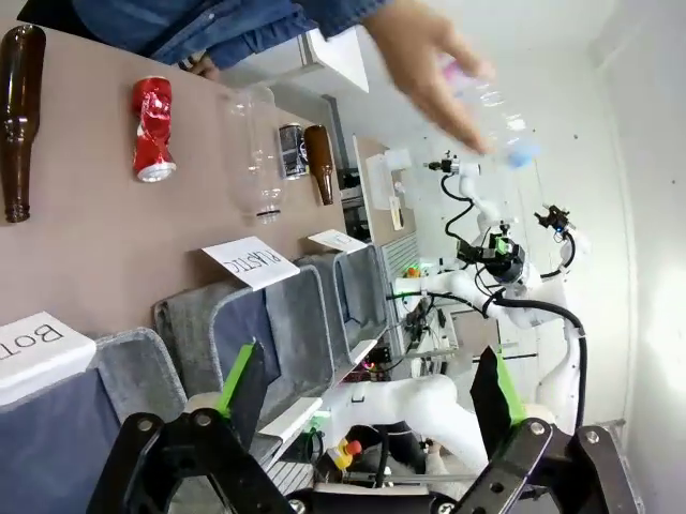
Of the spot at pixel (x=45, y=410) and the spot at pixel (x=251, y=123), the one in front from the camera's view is the spot at pixel (x=45, y=410).
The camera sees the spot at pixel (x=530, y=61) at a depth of 2.9 meters.
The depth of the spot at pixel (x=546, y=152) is 3.0 meters.
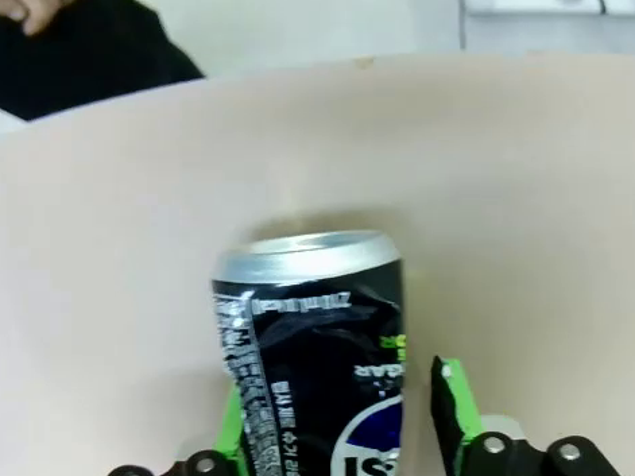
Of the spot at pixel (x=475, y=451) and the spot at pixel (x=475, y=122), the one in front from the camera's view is the spot at pixel (x=475, y=451).
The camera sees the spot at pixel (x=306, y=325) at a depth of 0.1 meters.
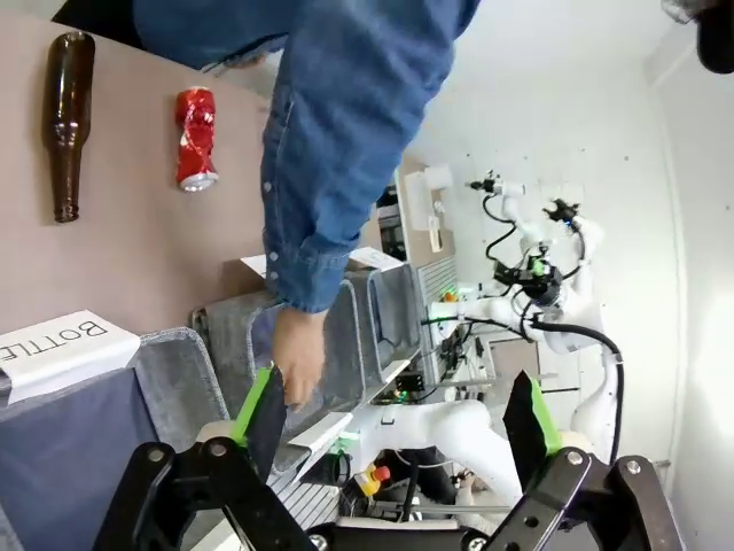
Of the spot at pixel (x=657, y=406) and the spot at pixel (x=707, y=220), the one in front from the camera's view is the spot at pixel (x=707, y=220).
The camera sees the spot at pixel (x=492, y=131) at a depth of 3.4 meters.
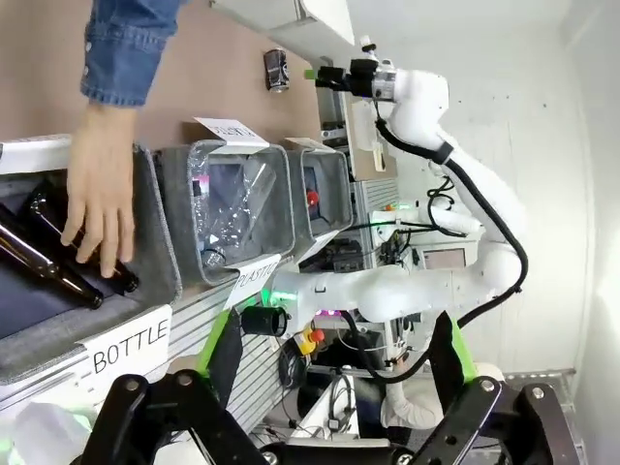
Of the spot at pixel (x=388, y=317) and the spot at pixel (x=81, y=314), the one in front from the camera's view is the spot at pixel (x=81, y=314).
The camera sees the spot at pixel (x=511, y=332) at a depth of 3.3 meters.
